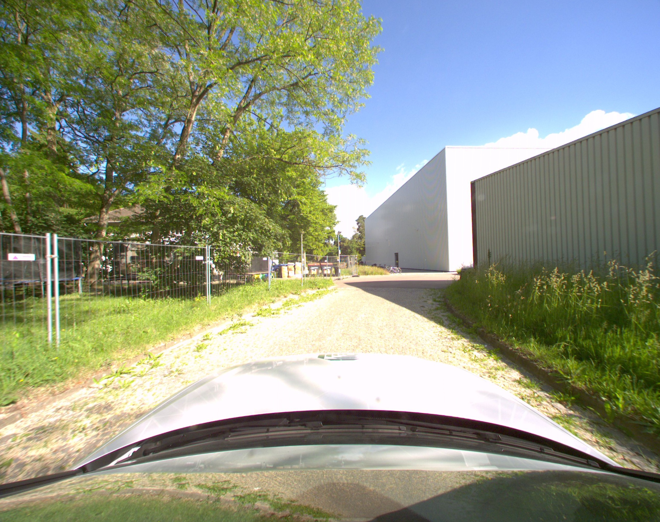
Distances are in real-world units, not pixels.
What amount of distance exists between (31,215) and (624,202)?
81.0ft

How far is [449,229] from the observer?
28.3 metres

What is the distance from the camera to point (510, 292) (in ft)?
18.8

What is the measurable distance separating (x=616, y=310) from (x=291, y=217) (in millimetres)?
21233

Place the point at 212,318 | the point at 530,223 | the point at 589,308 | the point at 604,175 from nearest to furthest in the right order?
the point at 589,308, the point at 212,318, the point at 604,175, the point at 530,223

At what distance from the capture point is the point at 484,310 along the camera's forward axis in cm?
594

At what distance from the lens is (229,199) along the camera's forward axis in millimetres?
8086

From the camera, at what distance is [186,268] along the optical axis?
908 cm

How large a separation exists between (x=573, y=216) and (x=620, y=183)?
152cm

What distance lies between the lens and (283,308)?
8.29 meters

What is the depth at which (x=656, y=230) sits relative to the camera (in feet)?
20.7

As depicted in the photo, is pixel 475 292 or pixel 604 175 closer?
pixel 475 292

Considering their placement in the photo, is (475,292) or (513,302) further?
(475,292)

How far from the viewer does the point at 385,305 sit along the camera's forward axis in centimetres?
839

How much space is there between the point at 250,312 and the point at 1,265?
999 centimetres

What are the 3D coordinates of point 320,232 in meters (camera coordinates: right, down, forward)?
(-1.45, -2.74, 24.99)

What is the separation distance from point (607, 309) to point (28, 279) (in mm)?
19060

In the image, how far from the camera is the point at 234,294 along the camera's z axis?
8397mm

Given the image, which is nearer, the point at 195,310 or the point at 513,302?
the point at 513,302

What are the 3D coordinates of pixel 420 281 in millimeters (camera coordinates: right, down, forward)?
(6168, 1541, 17765)

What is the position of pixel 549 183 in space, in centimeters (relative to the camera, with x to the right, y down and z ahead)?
(797, -276, 915)

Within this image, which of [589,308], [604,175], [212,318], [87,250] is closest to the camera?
[589,308]

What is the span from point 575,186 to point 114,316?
1423 centimetres
